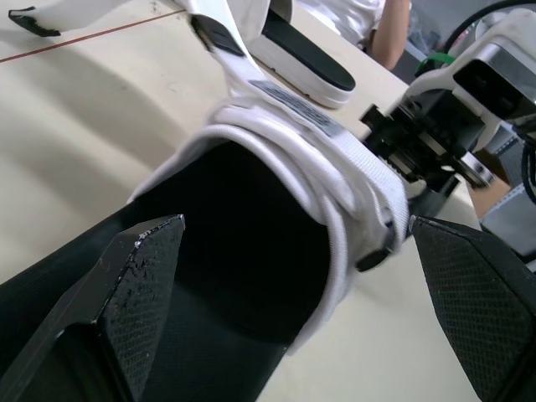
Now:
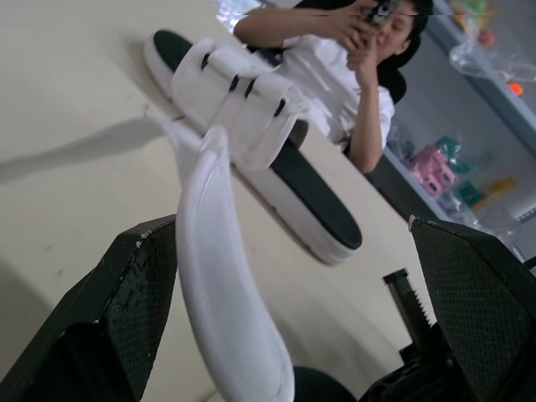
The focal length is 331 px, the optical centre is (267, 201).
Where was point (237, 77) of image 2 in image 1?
out of view
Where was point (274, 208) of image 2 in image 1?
[273, 68]
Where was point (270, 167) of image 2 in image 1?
[263, 33]
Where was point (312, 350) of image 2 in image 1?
hidden
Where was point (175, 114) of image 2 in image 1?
[178, 8]
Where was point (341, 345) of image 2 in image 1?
hidden
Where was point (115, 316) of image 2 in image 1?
on the gripper
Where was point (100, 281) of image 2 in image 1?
on the gripper
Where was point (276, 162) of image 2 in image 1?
[267, 29]
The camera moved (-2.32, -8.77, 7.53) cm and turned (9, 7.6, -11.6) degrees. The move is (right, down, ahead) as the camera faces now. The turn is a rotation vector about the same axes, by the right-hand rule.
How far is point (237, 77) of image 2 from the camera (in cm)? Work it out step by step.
Match in image 1: out of view, so can't triangulate
Depth: about 24.6 cm
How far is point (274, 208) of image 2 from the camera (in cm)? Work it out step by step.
Match in image 1: (273, 68)
Lens distortion: small
Without the rotation = (273, 68) rotated by (-9, -7.6, 11.6) degrees = (250, 124)
Shift in y = 124 - 208 = -84 px
Pixels from centre = 124 - 201 = -77 px
Depth = (focal length * move down - pixels from centre * move ahead) / shift = (331 * (-8.77) - (-77) * 7.53) / (-84) = (-2902.87 - (-579.81)) / (-84) = -2323.06 / (-84) = 27.7 cm
